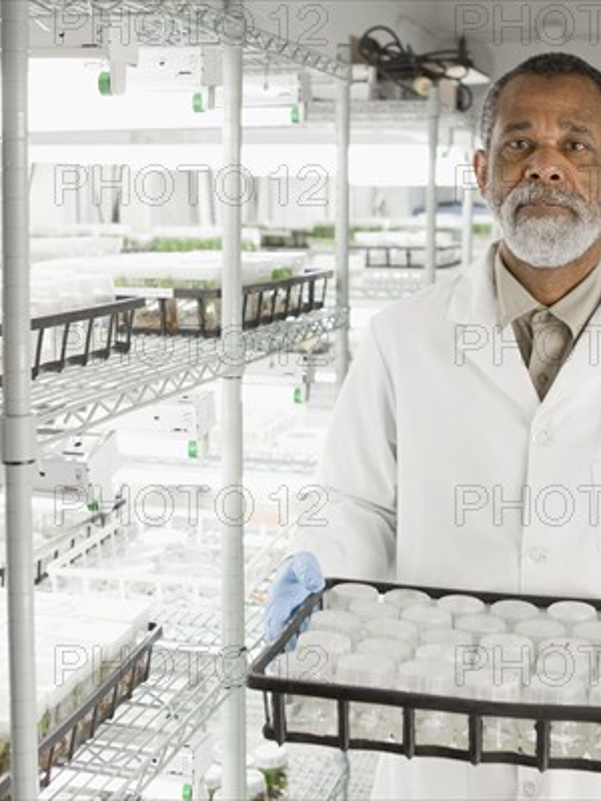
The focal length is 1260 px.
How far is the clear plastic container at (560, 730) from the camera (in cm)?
158.8
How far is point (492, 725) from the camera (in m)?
1.61
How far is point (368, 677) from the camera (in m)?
1.64
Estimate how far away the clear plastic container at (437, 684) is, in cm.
163.3
